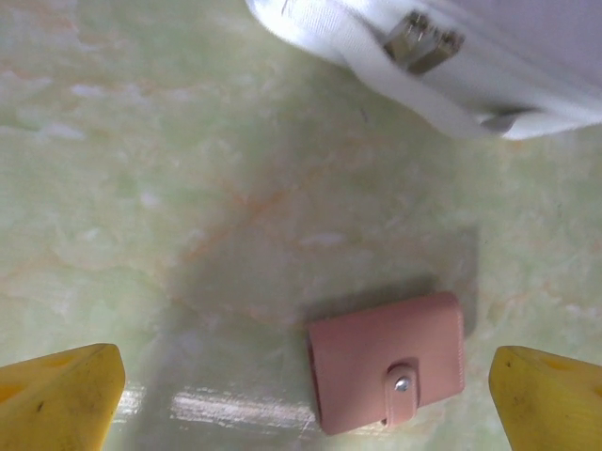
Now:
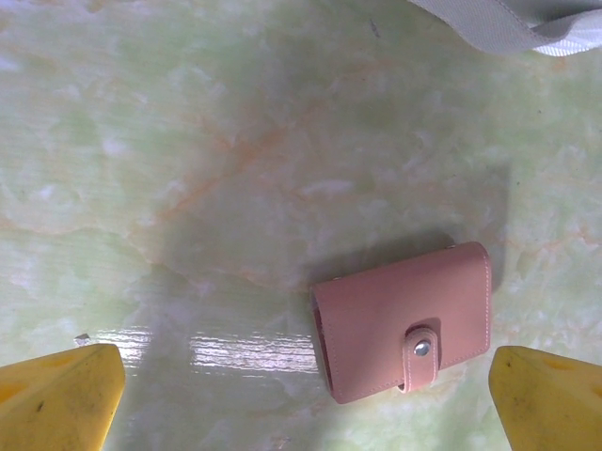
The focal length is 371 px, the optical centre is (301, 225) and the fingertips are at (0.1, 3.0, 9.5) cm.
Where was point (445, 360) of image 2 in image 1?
[424, 398]
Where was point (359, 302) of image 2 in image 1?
[347, 339]
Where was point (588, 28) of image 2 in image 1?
[530, 122]
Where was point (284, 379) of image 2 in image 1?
[279, 411]
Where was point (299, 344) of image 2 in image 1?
[293, 378]
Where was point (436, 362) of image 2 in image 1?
[416, 399]
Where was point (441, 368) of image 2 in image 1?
[420, 406]
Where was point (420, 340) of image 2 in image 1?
[401, 377]
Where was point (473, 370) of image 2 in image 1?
[451, 411]
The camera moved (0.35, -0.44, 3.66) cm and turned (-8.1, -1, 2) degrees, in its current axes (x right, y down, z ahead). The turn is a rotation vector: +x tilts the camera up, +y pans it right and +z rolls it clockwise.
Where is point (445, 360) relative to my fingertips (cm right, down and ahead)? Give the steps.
In image 1: (424, 398)
Lens distortion: small
Without the rotation = (424, 398) rotated by (8.1, 1, -2) degrees = (429, 334)
Parallax in y = 334 − 360 = -26 px
Pixels from centre = 334 − 225 = 109 px
Depth = (focal length × move down − pixels from centre × move ahead) ÷ parallax = (371 × (-0.44) − 109 × 3.66) ÷ (-26) = (-163.24 − 398.94) ÷ (-26) = -562.18 ÷ (-26) = 21.6 cm
Right of the camera ≈ 8.5 cm
Down from the camera ≈ 8.0 cm
Offset = (right, down, depth) − fingertips = (8.5, 8.0, 21.6) − (0.1, 3.0, 9.5) = (8.4, 5.0, 12.1) cm
Between the fingers? no
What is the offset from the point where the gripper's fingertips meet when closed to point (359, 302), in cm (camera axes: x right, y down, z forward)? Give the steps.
In image 1: (347, 339)
Lens distortion: small
Without the rotation = (347, 339) rotated by (8.1, 1, -2) degrees = (355, 282)
Parallax in y = 282 − 302 = -20 px
Pixels from centre = 282 − 225 = 57 px
Depth = (focal length × move down − pixels from centre × move ahead) ÷ parallax = (371 × (-0.44) − 57 × 3.66) ÷ (-20) = (-163.24 − 208.62) ÷ (-20) = -371.86 ÷ (-20) = 18.6 cm
Right of the camera = (x − centre x) × depth ÷ focal length = (359 − 301) × 18.6 ÷ 371 = 2.9 cm
Down from the camera = (y − centre y) × depth ÷ focal length = (302 − 225) × 18.6 ÷ 371 = 3.9 cm
Offset = (right, down, depth) − fingertips = (2.9, 3.9, 18.6) − (0.1, 3.0, 9.5) = (2.8, 0.9, 9.1) cm
Between the fingers? no
